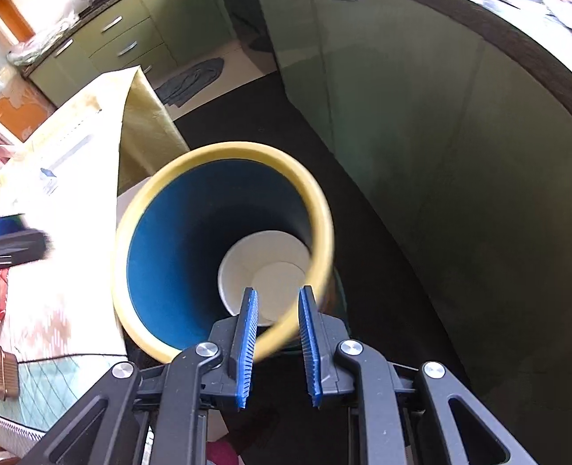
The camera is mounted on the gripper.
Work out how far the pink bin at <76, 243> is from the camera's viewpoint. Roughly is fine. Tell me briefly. There isn't a pink bin in this view.
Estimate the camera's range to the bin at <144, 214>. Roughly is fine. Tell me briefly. Approximately 0.28 meters.
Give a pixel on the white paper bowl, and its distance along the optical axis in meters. <266, 272>, 0.36 meters
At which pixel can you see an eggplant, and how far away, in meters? I can't spot any eggplant.
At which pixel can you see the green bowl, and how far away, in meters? I don't see any green bowl in this image.
